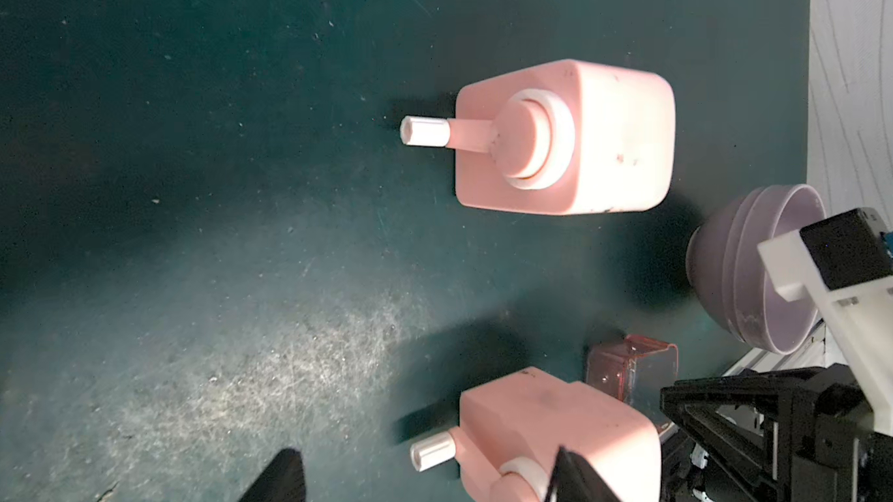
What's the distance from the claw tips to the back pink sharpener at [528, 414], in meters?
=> My estimate: 0.121 m.
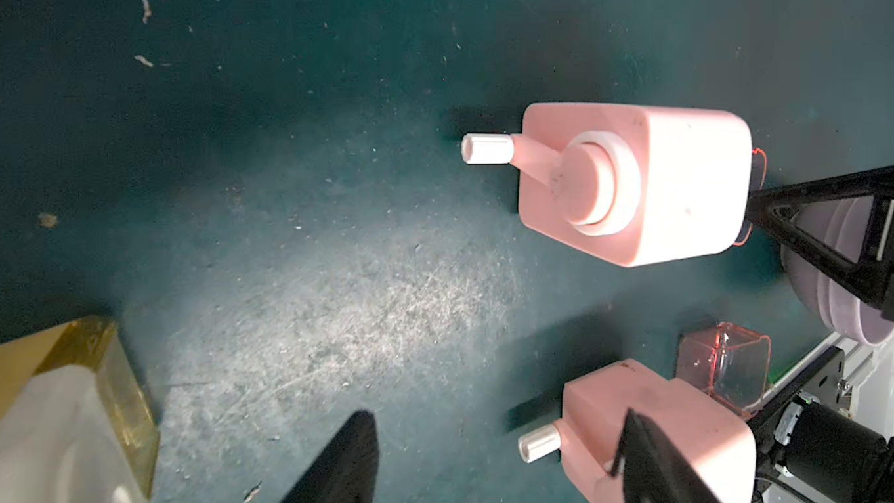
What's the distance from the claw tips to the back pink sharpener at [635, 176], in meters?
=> My estimate: 0.089 m.
